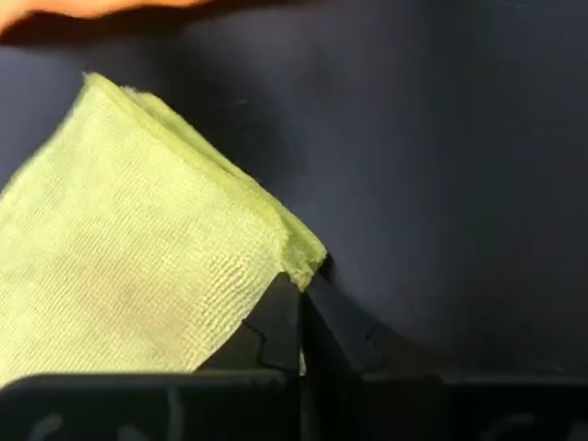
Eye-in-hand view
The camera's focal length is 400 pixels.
- Estimate depth: the surface at (282, 63). [centimetres] A rough figure will do.
= 15
- Estimate depth: the surface at (397, 22). [centimetres] A rough figure will do.
= 14
- Estimate depth: the surface at (93, 94). [centimetres] A rough figure will do.
= 17
